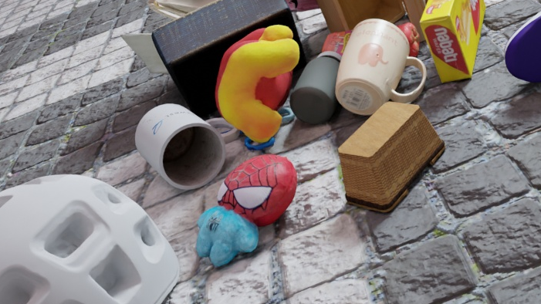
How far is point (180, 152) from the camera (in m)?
0.855
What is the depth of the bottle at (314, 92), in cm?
92.8
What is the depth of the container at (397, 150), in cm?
73.6
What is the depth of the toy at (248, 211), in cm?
74.2
